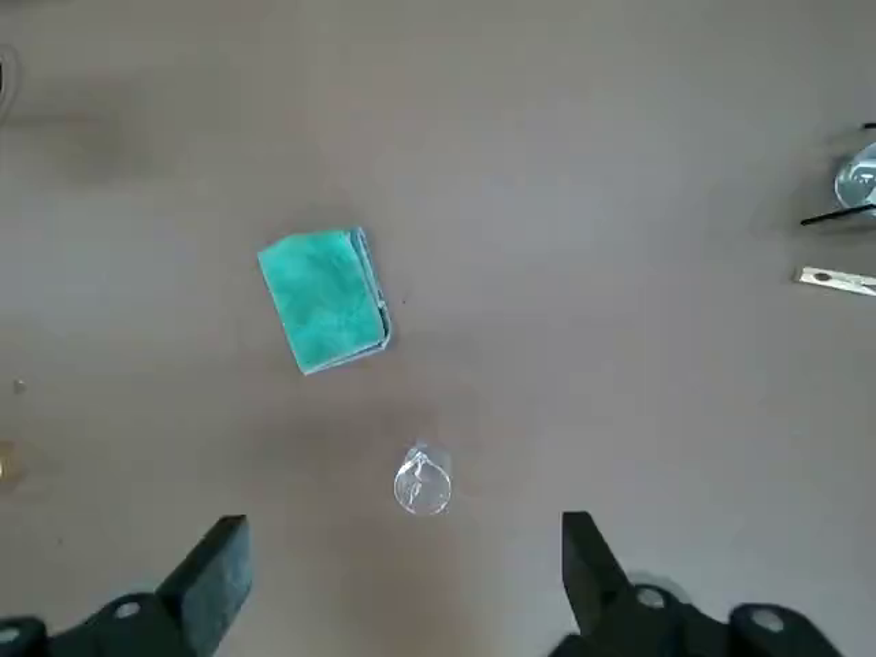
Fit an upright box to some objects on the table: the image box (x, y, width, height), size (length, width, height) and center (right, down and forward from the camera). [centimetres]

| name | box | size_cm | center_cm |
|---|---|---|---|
| teal folded cloth | [257, 227, 134, 147] | [14.7, 11.6, 2.6] | [-12.1, -3.4, 59.0] |

